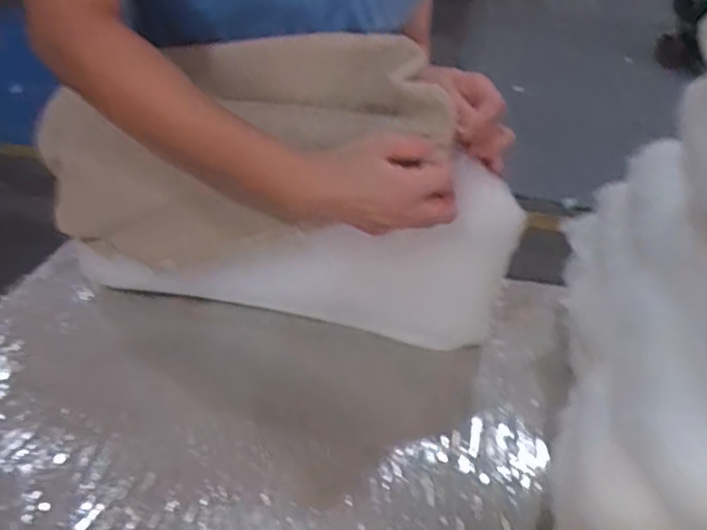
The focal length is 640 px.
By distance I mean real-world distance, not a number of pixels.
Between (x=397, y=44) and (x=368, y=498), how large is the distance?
44.5 centimetres

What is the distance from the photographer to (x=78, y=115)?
0.624 meters

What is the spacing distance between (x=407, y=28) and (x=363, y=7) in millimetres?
72

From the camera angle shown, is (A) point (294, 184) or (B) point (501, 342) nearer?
(A) point (294, 184)

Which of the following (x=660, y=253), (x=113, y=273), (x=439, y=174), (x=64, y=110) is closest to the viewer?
(x=660, y=253)

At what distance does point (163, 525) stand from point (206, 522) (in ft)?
0.115

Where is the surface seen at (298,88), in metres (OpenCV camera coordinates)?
(-0.058, -0.189, 0.687)

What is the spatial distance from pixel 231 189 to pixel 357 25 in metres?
0.237

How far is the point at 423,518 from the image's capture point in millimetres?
521

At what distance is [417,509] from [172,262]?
0.379 meters

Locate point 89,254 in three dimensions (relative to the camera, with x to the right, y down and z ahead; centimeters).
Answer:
(-29.3, -1.2, 70.7)

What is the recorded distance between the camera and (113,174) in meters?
0.672

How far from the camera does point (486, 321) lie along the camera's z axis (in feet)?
2.387

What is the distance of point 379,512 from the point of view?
1.710 ft

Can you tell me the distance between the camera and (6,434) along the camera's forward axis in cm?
58.2

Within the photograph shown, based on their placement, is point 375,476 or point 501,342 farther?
point 501,342

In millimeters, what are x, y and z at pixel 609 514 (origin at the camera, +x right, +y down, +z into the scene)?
(162, 159, 413)

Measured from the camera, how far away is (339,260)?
661mm

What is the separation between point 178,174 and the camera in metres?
0.637

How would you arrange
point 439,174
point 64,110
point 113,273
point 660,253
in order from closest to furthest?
point 660,253, point 439,174, point 64,110, point 113,273

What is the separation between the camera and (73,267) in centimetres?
81.1

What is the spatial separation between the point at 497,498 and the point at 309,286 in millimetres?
292

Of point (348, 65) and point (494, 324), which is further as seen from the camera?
point (494, 324)
